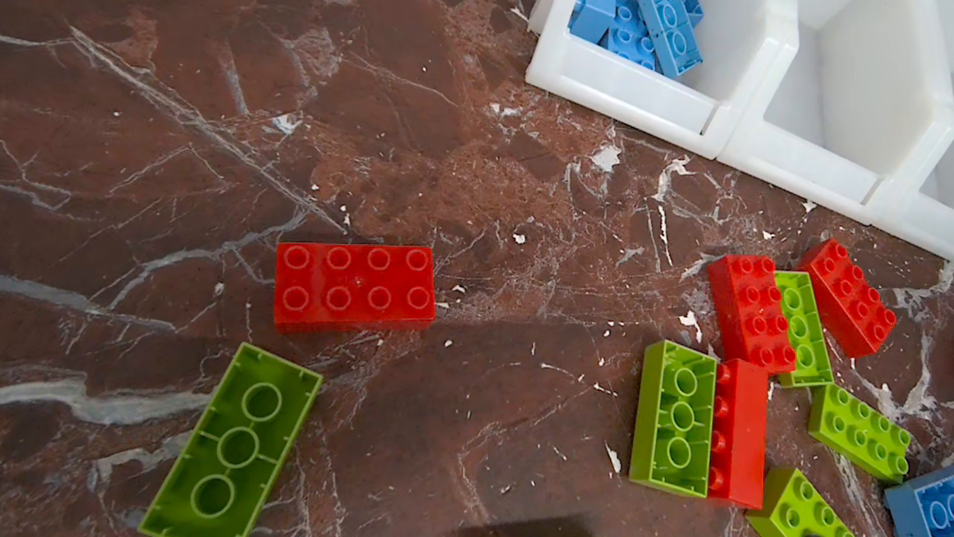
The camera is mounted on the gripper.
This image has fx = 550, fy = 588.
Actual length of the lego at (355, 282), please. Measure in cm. 6.3 centimeters
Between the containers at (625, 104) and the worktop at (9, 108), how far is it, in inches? 10.7 inches
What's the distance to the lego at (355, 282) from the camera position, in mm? 232 millimeters
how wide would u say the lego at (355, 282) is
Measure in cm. 3.4 centimeters
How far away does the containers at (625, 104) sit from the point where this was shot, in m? 0.299 meters
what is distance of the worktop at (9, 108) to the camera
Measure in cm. 22.2 centimeters
